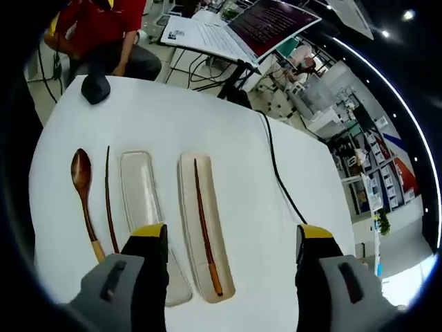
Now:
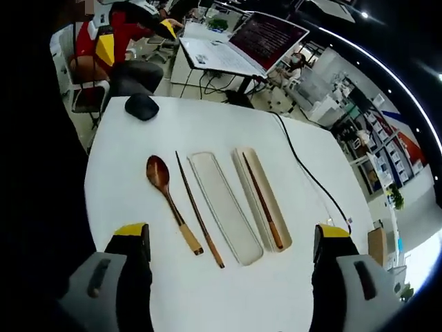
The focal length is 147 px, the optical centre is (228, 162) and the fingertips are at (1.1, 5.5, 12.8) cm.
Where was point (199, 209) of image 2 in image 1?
[113, 224]
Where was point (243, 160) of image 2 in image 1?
[191, 169]
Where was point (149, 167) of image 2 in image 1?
[73, 163]
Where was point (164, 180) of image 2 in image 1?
[84, 181]
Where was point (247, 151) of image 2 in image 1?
[201, 159]
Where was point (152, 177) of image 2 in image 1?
[74, 176]
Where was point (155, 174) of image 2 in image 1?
[76, 173]
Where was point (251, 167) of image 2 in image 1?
[199, 180]
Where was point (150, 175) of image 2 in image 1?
[73, 173]
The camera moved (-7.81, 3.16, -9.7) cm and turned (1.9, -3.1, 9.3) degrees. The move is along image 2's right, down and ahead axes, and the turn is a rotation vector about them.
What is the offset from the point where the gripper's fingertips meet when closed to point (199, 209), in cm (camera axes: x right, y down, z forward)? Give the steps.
Same point in image 1: (113, 224)
Lens distortion: too large to triangulate
Depth ≈ 23.8 cm
Right of the camera ≈ -5.0 cm
Down from the camera ≈ 8.2 cm
From the fingertips = (right, down, depth) - fingertips = (-5.0, 8.2, 23.8) - (1.1, 5.5, 12.8) = (-6.1, 2.7, 11.0) cm
Would the fingertips close on that exact spot? no
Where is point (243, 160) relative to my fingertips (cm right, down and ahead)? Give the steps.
Same point in image 1: (191, 169)
Lens distortion: small
Without the rotation = (191, 169) rotated by (-1.9, 3.1, -9.3) degrees = (201, 179)
Parallax in x = 201 - 243 = -42 px
Pixels from centre = 201 - 228 = -27 px
Depth = (focal length · move right - pixels from centre · move ahead) / parallax = (147 · (-7.81) - (-27) · (-9.7)) / (-42) = (-1148.07 - 261.9) / (-42) = -1409.97 / (-42) = 33.6 cm
Right of the camera ≈ 3.4 cm
Down from the camera ≈ -0.3 cm
From the fingertips = (right, down, depth) - fingertips = (3.4, -0.3, 33.6) - (1.1, 5.5, 12.8) = (2.3, -5.8, 20.8) cm
Would the fingertips close on that exact spot? no
